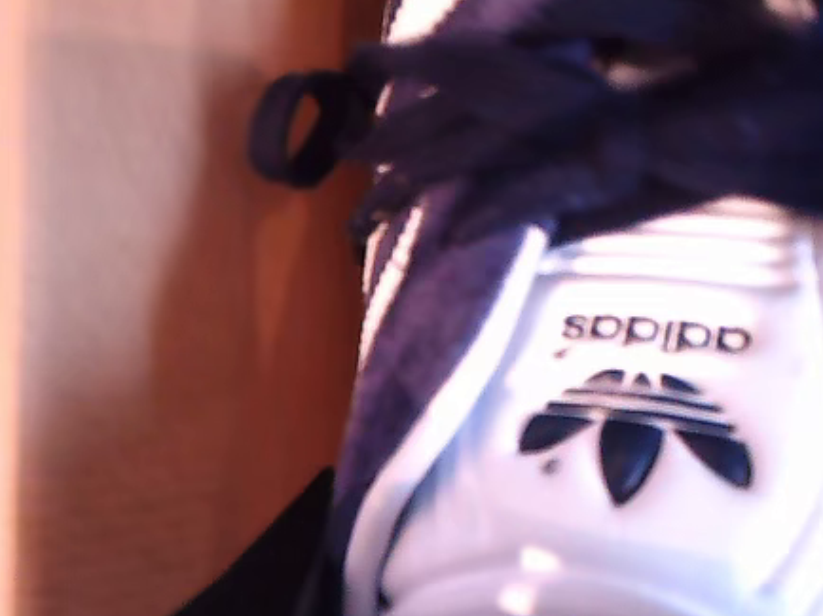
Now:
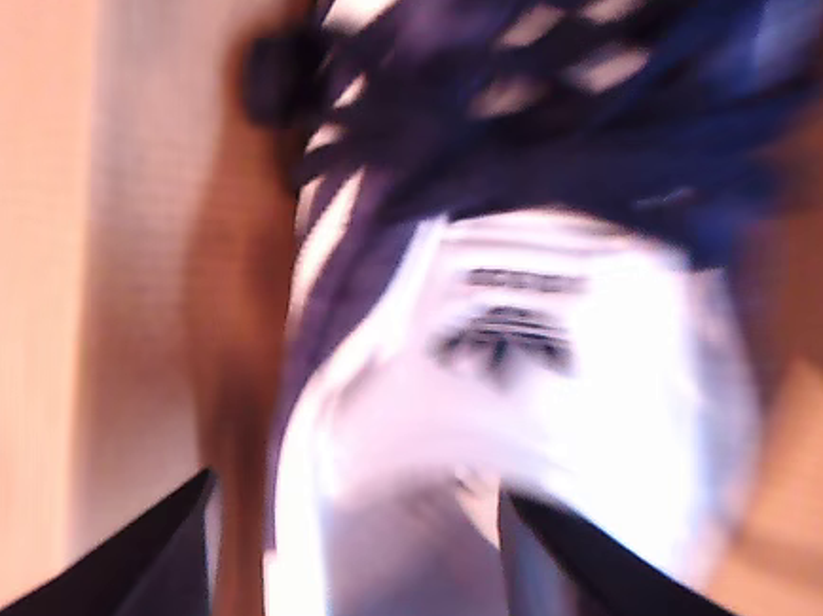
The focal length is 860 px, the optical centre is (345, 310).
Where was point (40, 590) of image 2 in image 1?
on the gripper
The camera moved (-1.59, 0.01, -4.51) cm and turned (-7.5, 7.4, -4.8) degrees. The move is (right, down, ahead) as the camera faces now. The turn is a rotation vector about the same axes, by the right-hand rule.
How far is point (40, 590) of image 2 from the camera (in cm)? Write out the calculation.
Match in image 1: it moves with the camera, so can't triangulate
Depth by eye: about 9.3 cm
